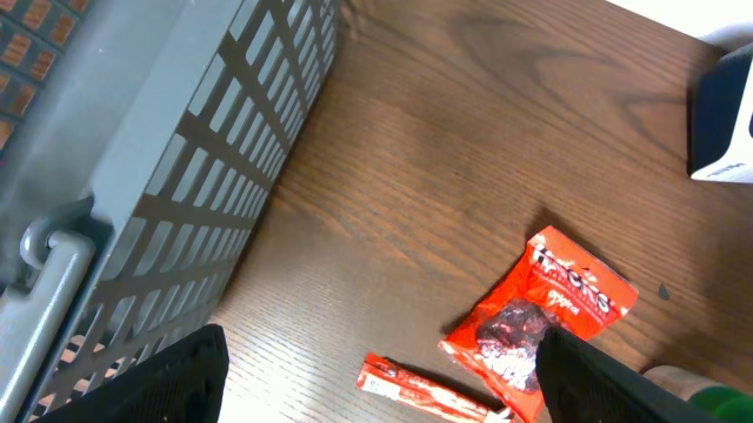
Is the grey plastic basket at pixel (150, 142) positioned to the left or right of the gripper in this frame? left
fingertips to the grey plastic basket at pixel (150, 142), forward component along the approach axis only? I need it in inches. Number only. 1.8
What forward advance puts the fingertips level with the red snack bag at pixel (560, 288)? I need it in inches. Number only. 8.3
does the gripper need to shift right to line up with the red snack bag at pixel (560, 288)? Yep
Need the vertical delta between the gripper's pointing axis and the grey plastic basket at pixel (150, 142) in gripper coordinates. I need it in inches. up by 1.5
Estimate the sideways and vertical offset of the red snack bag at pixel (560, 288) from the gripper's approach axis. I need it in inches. right by 6.5, down by 5.6
